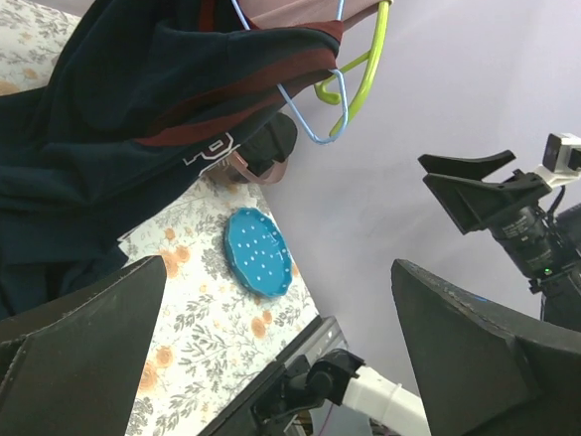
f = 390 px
depth at the spot at (x=251, y=177):
0.718 meters
the spot at (x=460, y=97) / the spot at (x=465, y=264) distance:
0.326 meters
distance from camera to the spot at (x=460, y=97):
0.750 meters
deeper of the spot at (x=561, y=242) and the spot at (x=519, y=282):
the spot at (x=519, y=282)
